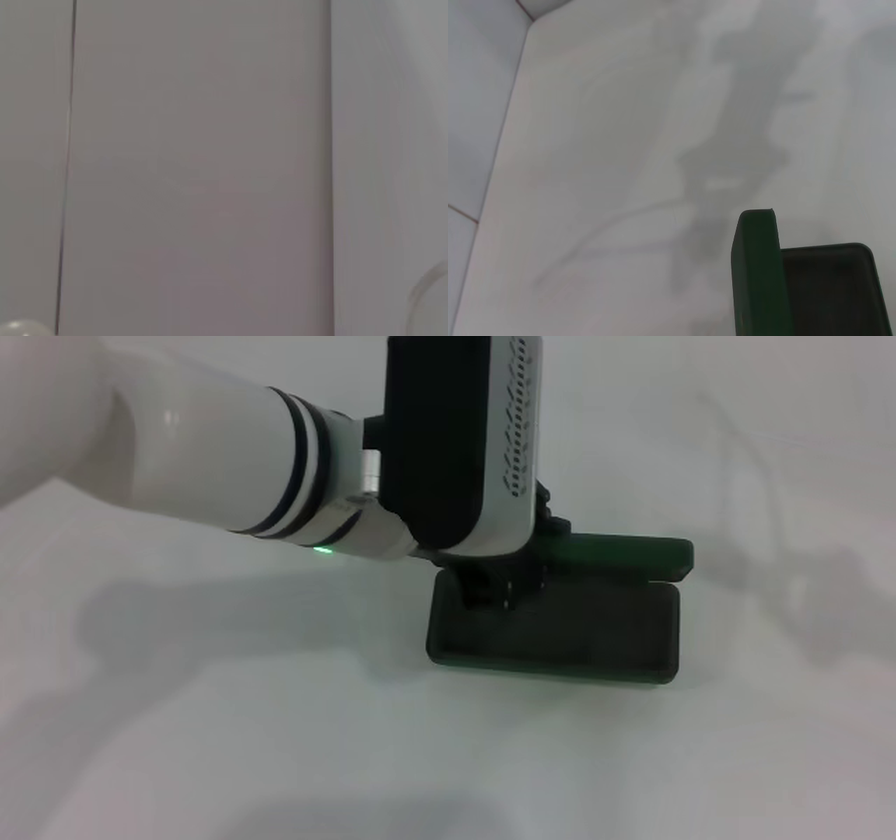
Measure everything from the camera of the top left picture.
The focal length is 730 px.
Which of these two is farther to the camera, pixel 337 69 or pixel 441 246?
pixel 337 69

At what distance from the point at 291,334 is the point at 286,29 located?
1.418ft

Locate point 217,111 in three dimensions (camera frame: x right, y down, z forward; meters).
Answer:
(-0.009, -0.077, 1.007)

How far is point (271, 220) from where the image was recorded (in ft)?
3.387

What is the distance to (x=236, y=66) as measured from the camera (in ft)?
3.349

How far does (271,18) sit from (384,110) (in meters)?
0.250

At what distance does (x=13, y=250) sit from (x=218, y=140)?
294 millimetres

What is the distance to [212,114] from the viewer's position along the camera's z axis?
3.293 feet

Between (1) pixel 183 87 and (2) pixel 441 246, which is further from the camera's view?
(1) pixel 183 87

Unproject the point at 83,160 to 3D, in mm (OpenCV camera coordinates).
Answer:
(-174, -10, 935)

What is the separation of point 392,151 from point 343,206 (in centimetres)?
14.3

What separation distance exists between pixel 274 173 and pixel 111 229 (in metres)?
0.241

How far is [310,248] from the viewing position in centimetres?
105.4

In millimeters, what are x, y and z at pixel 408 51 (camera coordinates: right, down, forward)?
(212, -134, 836)

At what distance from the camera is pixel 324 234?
1.063 meters

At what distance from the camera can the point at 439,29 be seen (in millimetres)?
780

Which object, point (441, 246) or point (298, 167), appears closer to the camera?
point (441, 246)

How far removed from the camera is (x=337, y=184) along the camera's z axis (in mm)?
1001

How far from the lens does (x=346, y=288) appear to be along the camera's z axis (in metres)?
0.972

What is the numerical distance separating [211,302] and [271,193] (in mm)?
172

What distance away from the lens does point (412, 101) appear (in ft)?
2.713
